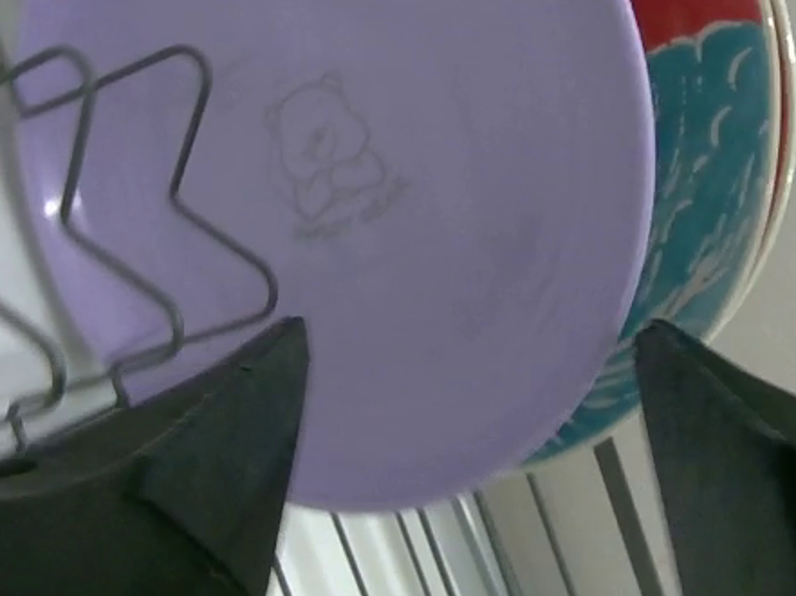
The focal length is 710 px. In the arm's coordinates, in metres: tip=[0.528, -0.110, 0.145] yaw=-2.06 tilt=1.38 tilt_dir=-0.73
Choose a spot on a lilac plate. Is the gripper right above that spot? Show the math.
Lilac plate: at (426, 139)
Where the gripper would land: (118, 412)
Offset right in the image ~ 0.003 m
Offset up in the image ~ 0.055 m
Image right, in the arm's axes = (cos(yaw), sin(yaw)) = (cos(-2.06), sin(-2.06)) = (-0.470, -0.883)
Image up, in the arm's axes = (-sin(yaw), cos(yaw)) = (0.883, -0.470)
Move = offset right * image right + offset up * image up = 0.003 * (-0.470, -0.883) + 0.055 * (0.883, -0.470) = (0.047, -0.028) m
New position = tip + move = (0.528, -0.110) + (0.047, -0.028) = (0.575, -0.138) m
Distance to move = sqrt(0.047**2 + (-0.028)**2) = 0.055 m
Lined up (within 0.02 m)? 0.055 >= 0.02, so no
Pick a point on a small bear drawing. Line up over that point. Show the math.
Small bear drawing: at (325, 165)
Where the gripper would land: (118, 412)
Offset right in the image ~ -0.003 m
Offset up in the image ~ 0.056 m
Image right, in the arm's axes = (cos(yaw), sin(yaw)) = (cos(-2.06), sin(-2.06)) = (-0.470, -0.883)
Image up, in the arm's axes = (-sin(yaw), cos(yaw)) = (0.883, -0.470)
Move = offset right * image right + offset up * image up = -0.003 * (-0.470, -0.883) + 0.056 * (0.883, -0.470) = (0.051, -0.024) m
New position = tip + move = (0.528, -0.110) + (0.051, -0.024) = (0.579, -0.134) m
Distance to move = sqrt(0.051**2 + (-0.024)**2) = 0.056 m
Lined up to begin with (within 0.02 m)? 0.056 >= 0.02, so no
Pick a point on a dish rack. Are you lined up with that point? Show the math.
Dish rack: at (475, 573)
Where the gripper would land: (118, 412)
Offset right in the image ~ 0.197 m
Offset up in the image ~ -0.056 m
Image right, in the arm's axes = (cos(yaw), sin(yaw)) = (cos(-2.06), sin(-2.06)) = (-0.470, -0.883)
Image up, in the arm's axes = (-sin(yaw), cos(yaw)) = (0.883, -0.470)
Move = offset right * image right + offset up * image up = 0.197 * (-0.470, -0.883) + (-0.056) * (0.883, -0.470) = (-0.142, -0.148) m
New position = tip + move = (0.528, -0.110) + (-0.142, -0.148) = (0.386, -0.258) m
Distance to move = sqrt((-0.142)**2 + (-0.148)**2) = 0.205 m
Lined up (within 0.02 m)? 0.205 >= 0.02, so no
